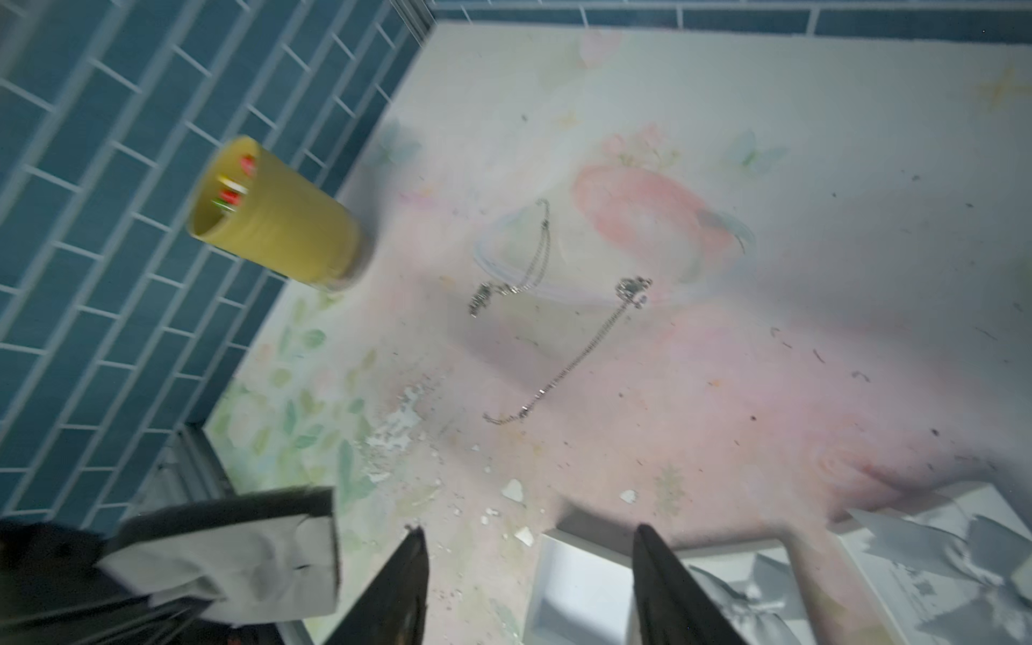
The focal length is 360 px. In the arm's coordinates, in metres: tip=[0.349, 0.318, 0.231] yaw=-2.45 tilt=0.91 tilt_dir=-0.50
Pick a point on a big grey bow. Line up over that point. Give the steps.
Big grey bow: at (919, 552)
Spot straight below the gripper: (645, 501)
Gap right in the picture: about 0.146 m
Gap up in the picture: about -0.020 m
Picture right, in the arm's axes = (cos(yaw), sin(yaw)) = (cos(-2.45), sin(-2.45)) = (-0.770, -0.638)
Picture up, in the arm's axes = (-sin(yaw), cos(yaw)) = (0.638, -0.770)
Move = gap right * picture right + gap up * picture up = 0.146 * (-0.770, -0.638) + (-0.020) * (0.638, -0.770) = (-0.125, -0.078) m
Target = tip + move = (0.349, 0.318) + (-0.125, -0.078) = (0.224, 0.240) m
Distance to move = sqrt((-0.125)^2 + (-0.078)^2) = 0.147 m
Lined up already (within 0.02 m)? 0.147 >= 0.02, so no
